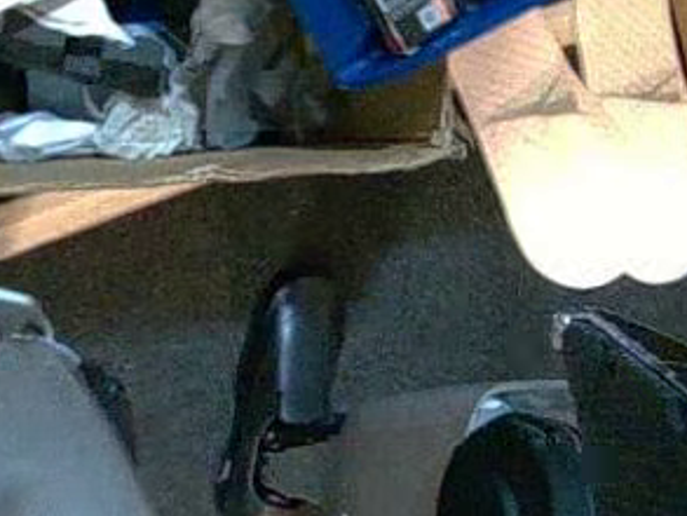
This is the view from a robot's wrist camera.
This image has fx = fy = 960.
Out of the point at (669, 383) and the point at (392, 223), closest to the camera is the point at (669, 383).
Of the point at (645, 472) and the point at (629, 85), the camera is farther from the point at (629, 85).
From where the picture was taken, the point at (535, 174) is about 763 millimetres away.
The point at (87, 282) has a depth from the camera of 629 millimetres.
From the lens, the point at (24, 188) is about 470 millimetres away.
Taking depth into account, the point at (87, 282) and the point at (645, 472) are 570 millimetres apart.
